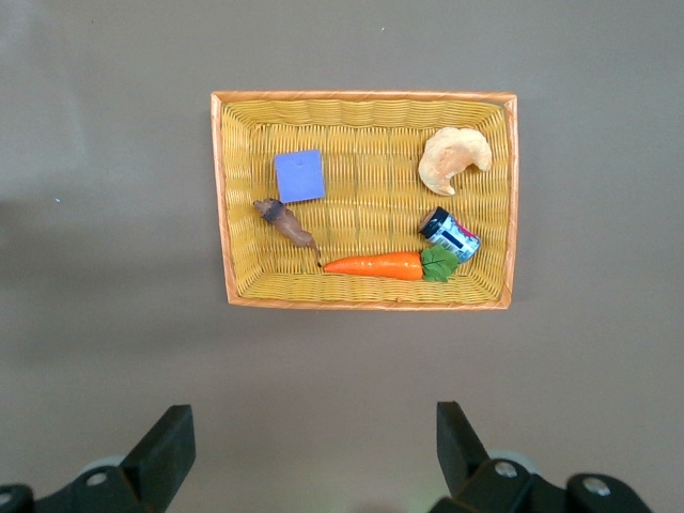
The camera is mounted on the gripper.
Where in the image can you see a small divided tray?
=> no small divided tray in this image
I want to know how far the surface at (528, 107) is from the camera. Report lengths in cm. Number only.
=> 57.9
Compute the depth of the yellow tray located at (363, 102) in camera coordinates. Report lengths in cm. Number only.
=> 53.0
